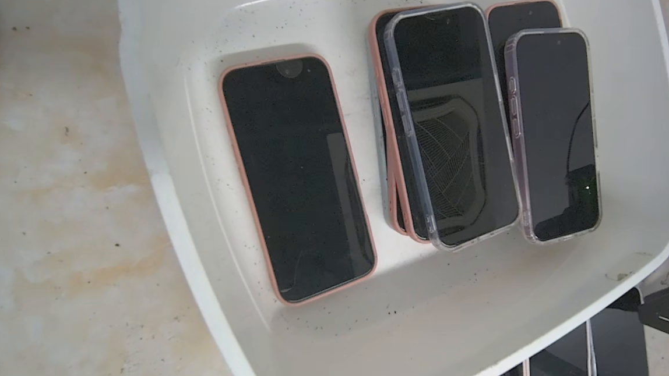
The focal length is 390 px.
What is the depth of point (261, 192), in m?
0.247
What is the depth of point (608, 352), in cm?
37.3
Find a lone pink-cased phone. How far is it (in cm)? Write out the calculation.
Location: (296, 177)
Edge pixels: (269, 62), (327, 292)
Size in pixels = √((327 - 269)² + (292 - 62)²) = 237 px
True size ≈ 14.7 cm
Distance from the camera = focal length · true size / size in pixels = 390 · 14.7 / 237 = 24.2 cm
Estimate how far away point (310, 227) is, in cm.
25.9
